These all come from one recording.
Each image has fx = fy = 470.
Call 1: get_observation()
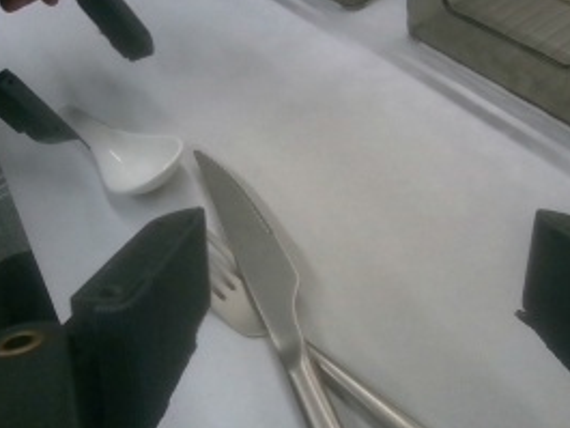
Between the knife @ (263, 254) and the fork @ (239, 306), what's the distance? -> ~24 mm
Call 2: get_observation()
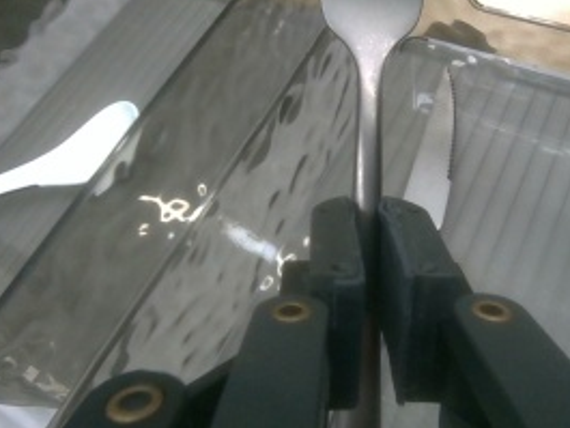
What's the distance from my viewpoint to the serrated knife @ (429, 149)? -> ~232 mm
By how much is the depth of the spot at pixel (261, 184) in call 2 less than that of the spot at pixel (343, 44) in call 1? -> 110 mm
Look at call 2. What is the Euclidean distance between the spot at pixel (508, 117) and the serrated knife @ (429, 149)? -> ~46 mm
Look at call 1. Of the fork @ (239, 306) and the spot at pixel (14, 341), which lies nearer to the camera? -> The spot at pixel (14, 341)
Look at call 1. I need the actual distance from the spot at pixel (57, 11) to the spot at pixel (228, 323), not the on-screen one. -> ~330 mm
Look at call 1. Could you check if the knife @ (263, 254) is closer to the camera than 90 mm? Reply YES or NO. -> NO
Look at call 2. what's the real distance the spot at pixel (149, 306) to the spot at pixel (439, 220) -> ~133 mm
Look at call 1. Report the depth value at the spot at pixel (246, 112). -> ~274 mm
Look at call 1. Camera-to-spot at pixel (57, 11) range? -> ~392 mm
